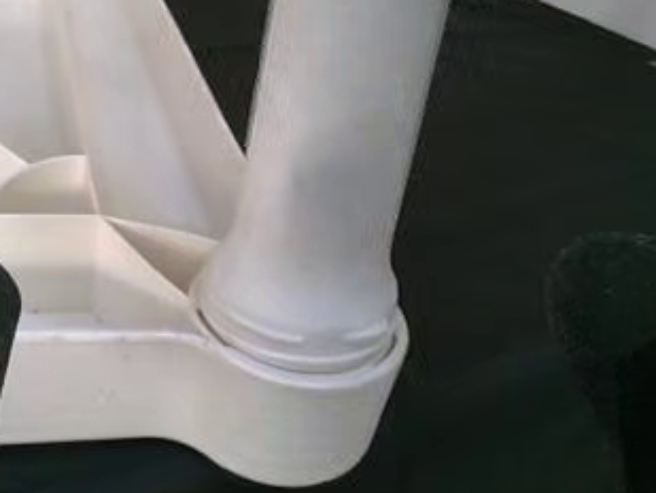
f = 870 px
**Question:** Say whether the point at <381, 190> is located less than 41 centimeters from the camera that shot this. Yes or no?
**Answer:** Yes.

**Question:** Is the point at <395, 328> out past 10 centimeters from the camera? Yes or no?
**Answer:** Yes.

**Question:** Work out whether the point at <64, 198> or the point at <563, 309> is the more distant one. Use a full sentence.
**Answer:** Of the point at <64, 198> and the point at <563, 309>, the camera is farther from the point at <64, 198>.

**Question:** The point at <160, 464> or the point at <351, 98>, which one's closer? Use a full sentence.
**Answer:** Of the point at <351, 98> and the point at <160, 464>, the shallower in depth is the point at <351, 98>.

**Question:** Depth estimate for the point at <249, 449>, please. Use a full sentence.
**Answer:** The depth of the point at <249, 449> is 22.8 centimeters.

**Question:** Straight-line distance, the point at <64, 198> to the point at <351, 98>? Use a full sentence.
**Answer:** The point at <64, 198> and the point at <351, 98> sit about 11.4 centimeters from each other.

